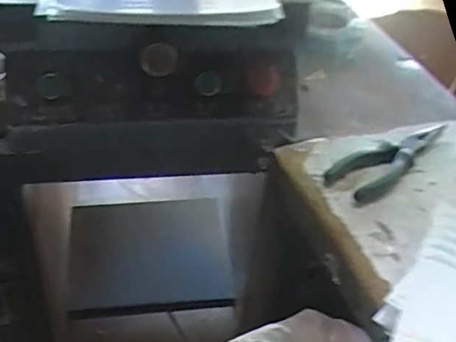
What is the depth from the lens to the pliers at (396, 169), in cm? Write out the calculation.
Edges: (323, 175), (447, 125)
Actual size parallel to the image plane ~ 14.2 cm
Size in the image = sqrt((447 - 323)**2 + (175 - 125)**2) = 134 px
Focal length ~ 530 px
Distance from the camera = focal length * actual size / size in the image = 530 * 14.2 / 134 = 56.2 cm
